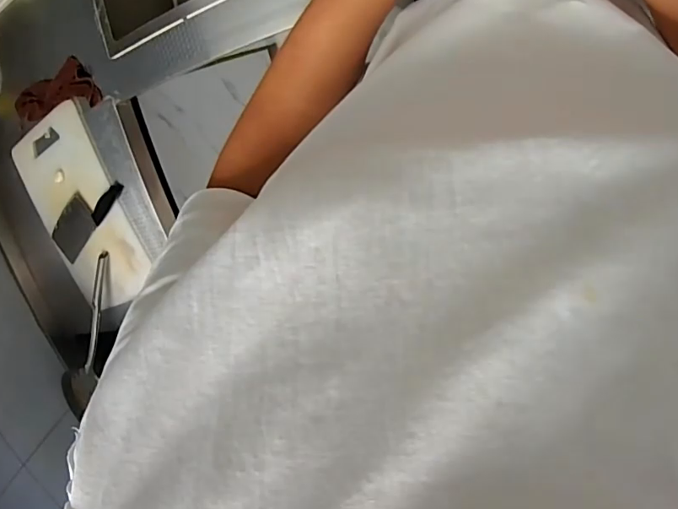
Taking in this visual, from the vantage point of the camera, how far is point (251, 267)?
229 mm

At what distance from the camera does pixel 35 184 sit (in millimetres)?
1016

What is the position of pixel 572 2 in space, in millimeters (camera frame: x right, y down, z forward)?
(148, -167, 289)

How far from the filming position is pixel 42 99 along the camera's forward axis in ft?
2.958

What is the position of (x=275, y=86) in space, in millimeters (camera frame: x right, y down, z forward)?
(-50, -119, 366)

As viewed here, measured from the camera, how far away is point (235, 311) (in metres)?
0.224

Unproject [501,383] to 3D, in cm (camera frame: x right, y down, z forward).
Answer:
(5.6, 4.7, 17.7)

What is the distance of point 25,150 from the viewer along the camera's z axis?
0.991m

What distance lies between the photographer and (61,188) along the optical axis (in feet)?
3.283

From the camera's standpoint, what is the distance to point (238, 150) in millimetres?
385

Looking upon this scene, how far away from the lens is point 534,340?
0.587 feet

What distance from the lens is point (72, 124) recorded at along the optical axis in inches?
36.22

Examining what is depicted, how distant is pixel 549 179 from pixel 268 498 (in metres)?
0.178

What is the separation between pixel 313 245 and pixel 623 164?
0.469 feet

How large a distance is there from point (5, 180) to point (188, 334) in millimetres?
1119
